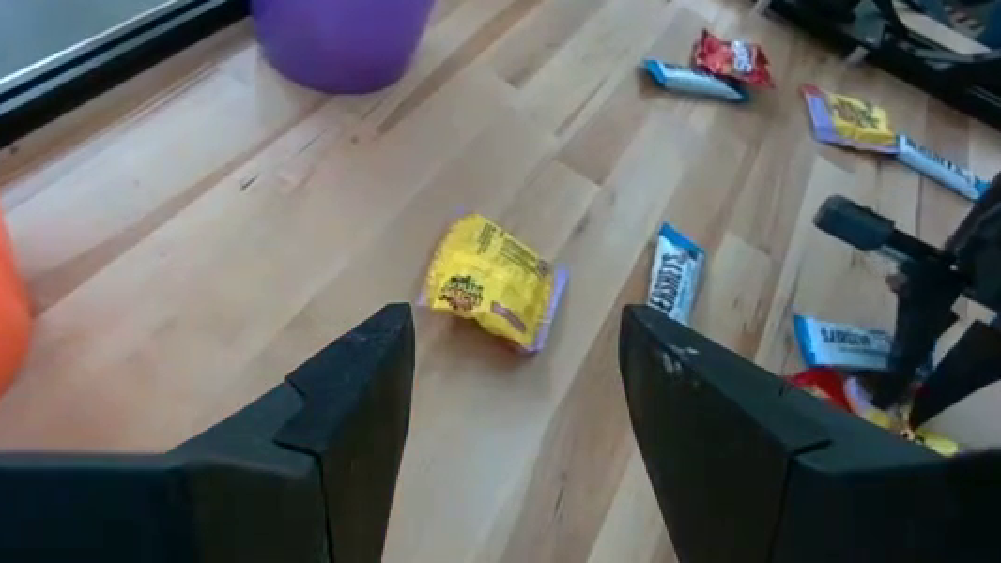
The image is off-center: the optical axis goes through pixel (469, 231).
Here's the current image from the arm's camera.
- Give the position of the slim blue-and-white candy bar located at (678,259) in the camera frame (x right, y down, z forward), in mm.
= (129, 18, 371)
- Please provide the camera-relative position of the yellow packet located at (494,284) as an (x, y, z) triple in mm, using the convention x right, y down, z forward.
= (14, 28, 321)
